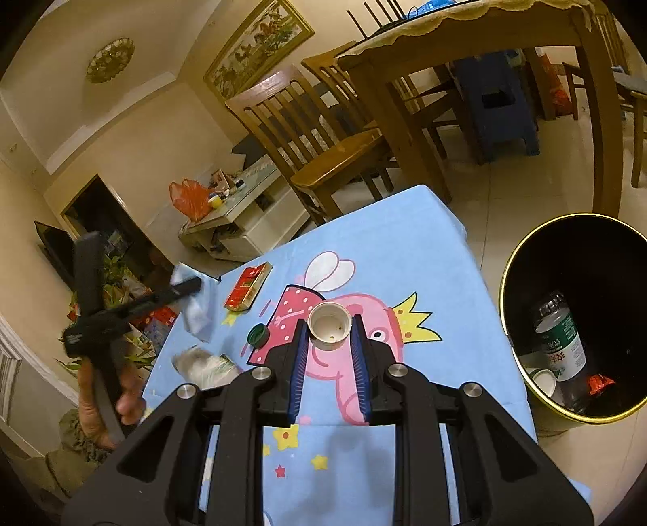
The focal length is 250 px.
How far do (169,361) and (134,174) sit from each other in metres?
3.348

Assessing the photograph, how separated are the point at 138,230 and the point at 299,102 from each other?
2.935m

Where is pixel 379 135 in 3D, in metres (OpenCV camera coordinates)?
(0.188, -0.456, 0.814)

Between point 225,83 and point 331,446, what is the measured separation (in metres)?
3.682

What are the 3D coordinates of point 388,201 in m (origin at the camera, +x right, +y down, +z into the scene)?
(0.096, -0.094, 0.376)

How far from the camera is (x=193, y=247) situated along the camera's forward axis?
291.9cm

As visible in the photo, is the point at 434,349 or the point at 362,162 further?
the point at 362,162

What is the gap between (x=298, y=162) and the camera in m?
1.113

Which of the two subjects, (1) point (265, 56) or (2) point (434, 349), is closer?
(2) point (434, 349)

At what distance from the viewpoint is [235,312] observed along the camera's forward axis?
39.6cm

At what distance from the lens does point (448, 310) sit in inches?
7.69

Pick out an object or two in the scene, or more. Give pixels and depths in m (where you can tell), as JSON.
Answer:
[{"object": "plastic bottle", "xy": [560, 344]}, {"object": "small white cup", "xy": [328, 326], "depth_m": 0.125}, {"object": "crumpled white wrapper", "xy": [206, 366]}, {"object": "black bin", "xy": [510, 259], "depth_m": 0.214}, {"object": "green bottle cap", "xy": [258, 336], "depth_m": 0.293}]

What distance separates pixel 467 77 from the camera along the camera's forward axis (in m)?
0.810

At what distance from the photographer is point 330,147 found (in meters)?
1.148

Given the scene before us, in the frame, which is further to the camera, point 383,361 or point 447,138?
point 447,138

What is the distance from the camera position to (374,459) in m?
0.133

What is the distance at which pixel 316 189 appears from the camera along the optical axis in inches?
31.07

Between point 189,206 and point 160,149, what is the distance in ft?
6.082
